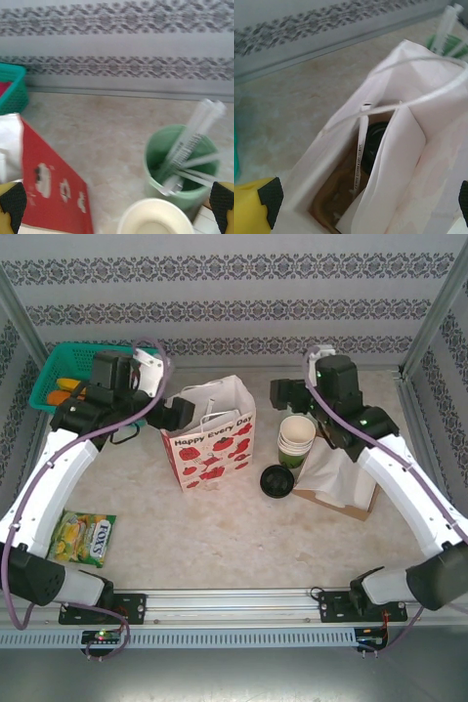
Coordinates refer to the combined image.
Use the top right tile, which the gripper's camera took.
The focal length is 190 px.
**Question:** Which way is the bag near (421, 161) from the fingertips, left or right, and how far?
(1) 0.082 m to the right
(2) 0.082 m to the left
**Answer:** (1) 0.082 m to the right

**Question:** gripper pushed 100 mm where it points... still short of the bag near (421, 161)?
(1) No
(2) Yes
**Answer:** (2) Yes

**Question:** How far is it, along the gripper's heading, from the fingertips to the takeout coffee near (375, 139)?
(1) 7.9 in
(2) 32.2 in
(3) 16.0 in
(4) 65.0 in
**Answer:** (1) 7.9 in

